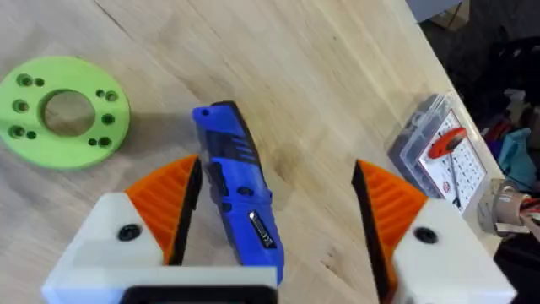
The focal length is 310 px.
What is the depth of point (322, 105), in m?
0.39
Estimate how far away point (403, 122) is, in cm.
46.3
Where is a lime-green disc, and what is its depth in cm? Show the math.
Location: (47, 76)
Opposite edges: (64, 57), (64, 168)
Size in pixels = 168 - 57 = 111 px
Actual size ≈ 8.7 cm
Depth = focal length × actual size / size in pixels = 310 × 8.7 / 111 = 24.3 cm
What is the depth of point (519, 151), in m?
1.73
